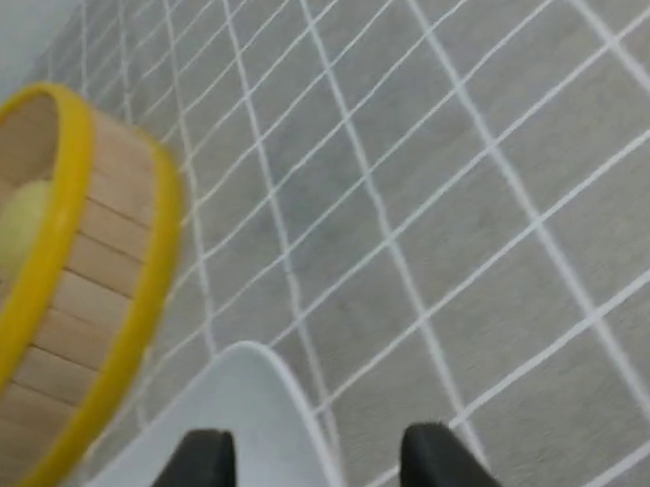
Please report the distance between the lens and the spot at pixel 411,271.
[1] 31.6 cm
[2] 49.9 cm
1

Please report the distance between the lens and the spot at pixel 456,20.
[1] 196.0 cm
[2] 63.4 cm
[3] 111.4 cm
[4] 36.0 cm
4

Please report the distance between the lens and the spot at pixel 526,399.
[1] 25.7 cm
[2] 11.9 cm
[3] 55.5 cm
1

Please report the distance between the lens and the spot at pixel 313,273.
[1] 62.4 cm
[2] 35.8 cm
2

